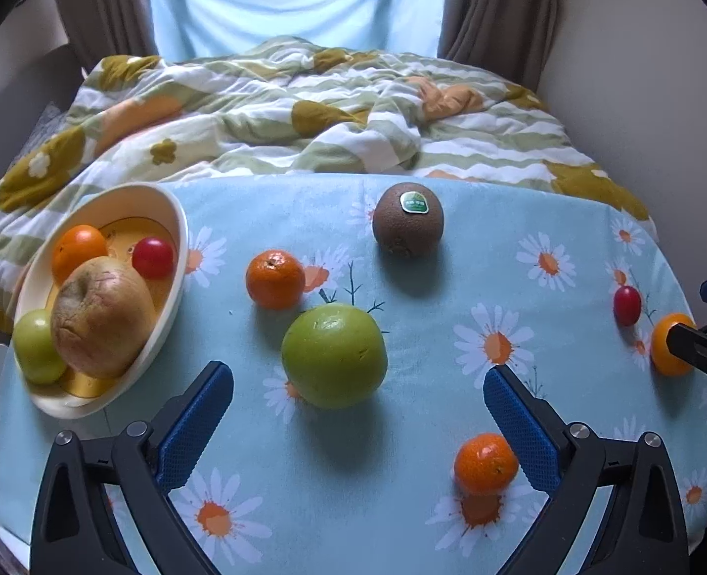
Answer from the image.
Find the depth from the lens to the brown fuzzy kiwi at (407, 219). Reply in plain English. Relative to the camera, the brown fuzzy kiwi at (407, 219) sits at a depth of 7.5 in.
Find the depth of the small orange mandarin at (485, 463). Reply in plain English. Relative to the camera, the small orange mandarin at (485, 463) sits at a depth of 4.8 in.
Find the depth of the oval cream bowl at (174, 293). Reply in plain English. Relative to the camera, the oval cream bowl at (174, 293) sits at a depth of 6.2 in.
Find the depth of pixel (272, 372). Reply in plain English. Relative to the camera, pixel (272, 372) sits at a depth of 6.8 in.
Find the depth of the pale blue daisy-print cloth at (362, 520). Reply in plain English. Relative to the camera, the pale blue daisy-print cloth at (362, 520) sits at a depth of 5.2 in.
